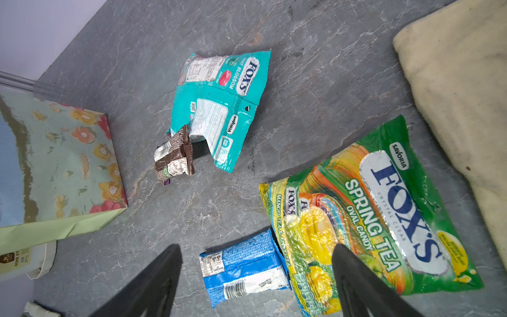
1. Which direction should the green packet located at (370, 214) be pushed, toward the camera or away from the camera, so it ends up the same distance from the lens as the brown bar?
Away from the camera
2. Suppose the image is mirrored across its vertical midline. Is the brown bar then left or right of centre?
Right
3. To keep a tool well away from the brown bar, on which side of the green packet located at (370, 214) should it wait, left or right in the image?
Right
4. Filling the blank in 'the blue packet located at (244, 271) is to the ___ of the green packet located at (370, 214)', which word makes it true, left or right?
Left
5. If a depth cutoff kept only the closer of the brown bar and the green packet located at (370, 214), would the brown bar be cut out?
Yes
